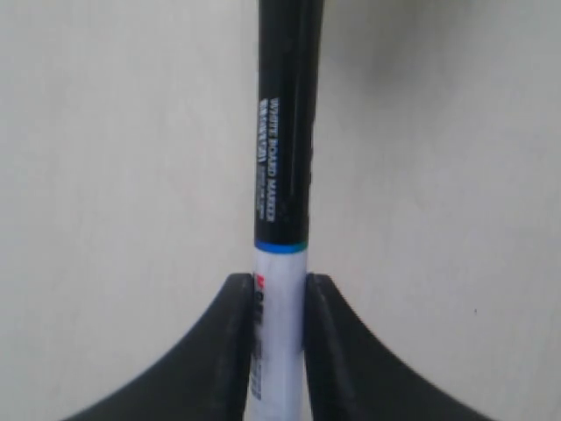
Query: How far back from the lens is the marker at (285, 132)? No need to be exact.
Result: approximately 0.10 m
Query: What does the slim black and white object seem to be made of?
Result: It seems to be made of plastic.
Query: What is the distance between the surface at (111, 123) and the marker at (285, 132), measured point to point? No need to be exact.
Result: approximately 0.12 m
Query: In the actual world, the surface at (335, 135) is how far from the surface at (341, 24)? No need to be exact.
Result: approximately 0.04 m
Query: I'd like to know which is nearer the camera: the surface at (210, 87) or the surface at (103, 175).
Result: the surface at (210, 87)
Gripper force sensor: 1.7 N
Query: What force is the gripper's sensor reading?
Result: The gripper force sensor reads 1.7 N.
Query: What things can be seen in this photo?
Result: A whiteboard marker, two dark gripper fingers and a pale surface
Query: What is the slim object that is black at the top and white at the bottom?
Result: A whiteboard marker
